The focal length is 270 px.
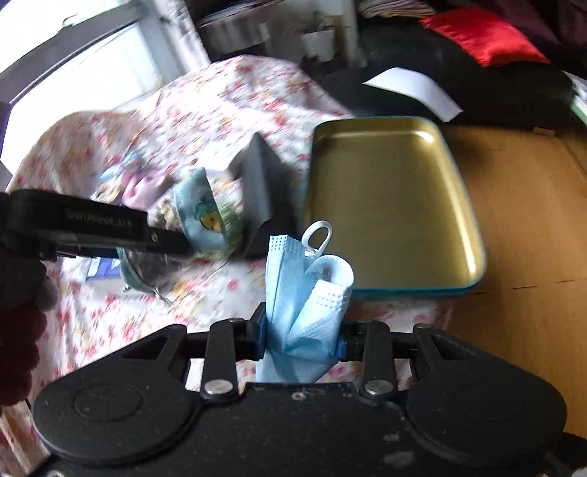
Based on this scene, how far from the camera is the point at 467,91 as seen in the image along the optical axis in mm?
785

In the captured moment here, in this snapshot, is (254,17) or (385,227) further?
(254,17)

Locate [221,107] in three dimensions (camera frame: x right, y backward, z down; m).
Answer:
(-0.179, -0.546, -0.302)

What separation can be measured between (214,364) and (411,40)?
45.19 inches

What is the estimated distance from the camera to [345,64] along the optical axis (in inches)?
40.67

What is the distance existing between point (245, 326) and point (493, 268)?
0.77m

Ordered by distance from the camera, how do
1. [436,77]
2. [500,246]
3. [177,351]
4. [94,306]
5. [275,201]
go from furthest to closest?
[436,77], [500,246], [94,306], [275,201], [177,351]

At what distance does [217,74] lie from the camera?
618mm

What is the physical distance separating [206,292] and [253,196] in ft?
0.41

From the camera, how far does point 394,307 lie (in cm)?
29.7

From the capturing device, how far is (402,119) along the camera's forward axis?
0.40m

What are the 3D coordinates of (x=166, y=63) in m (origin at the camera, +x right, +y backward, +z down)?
(-0.731, -1.129, -0.974)

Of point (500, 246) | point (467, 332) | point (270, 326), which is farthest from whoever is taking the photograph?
point (500, 246)

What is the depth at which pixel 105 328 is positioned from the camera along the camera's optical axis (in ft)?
0.99

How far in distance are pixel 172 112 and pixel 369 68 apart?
0.64 meters

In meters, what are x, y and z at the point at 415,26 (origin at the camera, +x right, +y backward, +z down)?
(0.495, -0.828, -0.927)

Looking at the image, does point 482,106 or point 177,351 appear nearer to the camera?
point 177,351

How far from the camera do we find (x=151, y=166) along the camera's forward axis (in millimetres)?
492

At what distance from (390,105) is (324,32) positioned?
577 millimetres

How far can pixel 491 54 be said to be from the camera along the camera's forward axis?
614 millimetres

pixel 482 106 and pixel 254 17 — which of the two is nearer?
pixel 254 17

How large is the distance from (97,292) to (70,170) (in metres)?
0.30

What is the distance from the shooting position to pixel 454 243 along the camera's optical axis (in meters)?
0.30
